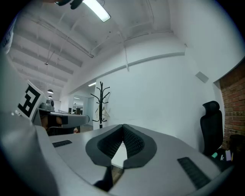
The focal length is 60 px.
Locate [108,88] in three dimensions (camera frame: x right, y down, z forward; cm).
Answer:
(-30.9, -18.2, 121.1)

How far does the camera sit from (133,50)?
1203 millimetres

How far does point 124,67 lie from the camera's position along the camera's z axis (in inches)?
49.71

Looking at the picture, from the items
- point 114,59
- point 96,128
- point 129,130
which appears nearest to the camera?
point 129,130

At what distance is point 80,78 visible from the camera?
240.9 centimetres

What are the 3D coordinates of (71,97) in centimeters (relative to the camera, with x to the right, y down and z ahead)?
(-373.0, 7.9, 346.1)

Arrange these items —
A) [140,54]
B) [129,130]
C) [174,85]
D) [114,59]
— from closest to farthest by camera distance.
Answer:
[129,130]
[174,85]
[140,54]
[114,59]

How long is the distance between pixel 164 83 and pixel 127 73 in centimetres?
74.7

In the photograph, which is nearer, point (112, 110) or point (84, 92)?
point (112, 110)

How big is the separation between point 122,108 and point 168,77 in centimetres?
98.2

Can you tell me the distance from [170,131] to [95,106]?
165.5cm

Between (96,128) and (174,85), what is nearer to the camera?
(174,85)

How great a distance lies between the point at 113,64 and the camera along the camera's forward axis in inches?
54.98

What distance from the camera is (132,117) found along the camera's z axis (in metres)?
0.94

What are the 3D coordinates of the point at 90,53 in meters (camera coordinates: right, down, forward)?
(-1.374, -1.882, 1.985)

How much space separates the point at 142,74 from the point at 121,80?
46.1 cm

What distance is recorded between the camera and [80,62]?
108.76 inches

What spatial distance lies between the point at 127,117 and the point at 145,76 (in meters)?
0.81

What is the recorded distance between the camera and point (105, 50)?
6.096 feet

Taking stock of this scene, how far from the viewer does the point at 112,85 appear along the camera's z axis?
1310 mm

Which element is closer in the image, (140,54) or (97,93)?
(140,54)

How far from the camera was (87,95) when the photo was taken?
2973mm

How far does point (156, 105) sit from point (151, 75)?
21.28 inches
